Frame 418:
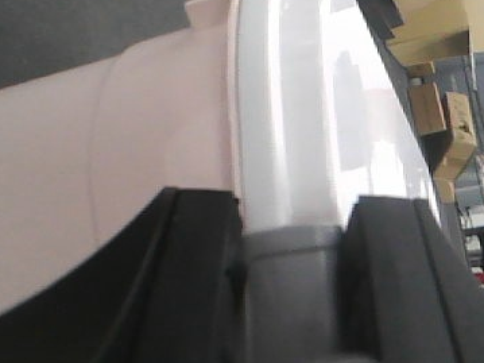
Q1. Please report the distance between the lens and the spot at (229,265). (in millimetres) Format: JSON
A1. {"value_mm": 103}

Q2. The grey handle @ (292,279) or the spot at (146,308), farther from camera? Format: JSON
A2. {"value": "grey handle @ (292,279)"}

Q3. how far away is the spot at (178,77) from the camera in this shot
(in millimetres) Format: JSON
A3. {"value_mm": 168}

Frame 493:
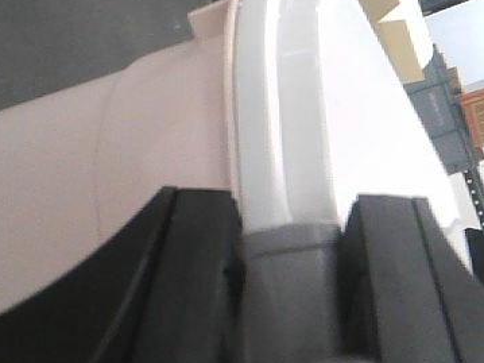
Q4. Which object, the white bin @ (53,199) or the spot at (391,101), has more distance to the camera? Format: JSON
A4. {"value": "spot at (391,101)"}

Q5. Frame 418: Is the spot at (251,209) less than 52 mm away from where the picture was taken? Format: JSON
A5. {"value": false}

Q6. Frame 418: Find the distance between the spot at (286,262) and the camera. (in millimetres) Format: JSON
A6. {"value_mm": 116}

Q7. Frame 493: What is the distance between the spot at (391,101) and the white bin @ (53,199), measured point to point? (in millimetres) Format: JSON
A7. {"value_mm": 147}

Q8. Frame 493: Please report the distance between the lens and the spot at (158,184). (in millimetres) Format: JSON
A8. {"value_mm": 199}

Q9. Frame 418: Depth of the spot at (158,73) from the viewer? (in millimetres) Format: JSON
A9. {"value_mm": 174}

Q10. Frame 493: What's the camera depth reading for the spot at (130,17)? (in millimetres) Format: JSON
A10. {"value_mm": 828}

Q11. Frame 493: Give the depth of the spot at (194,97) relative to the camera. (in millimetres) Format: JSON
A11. {"value_mm": 200}

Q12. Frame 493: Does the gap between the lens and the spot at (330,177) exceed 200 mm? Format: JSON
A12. {"value": false}

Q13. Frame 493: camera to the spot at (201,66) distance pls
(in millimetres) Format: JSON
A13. {"value_mm": 208}

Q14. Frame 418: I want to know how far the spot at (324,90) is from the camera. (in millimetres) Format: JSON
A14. {"value_mm": 141}

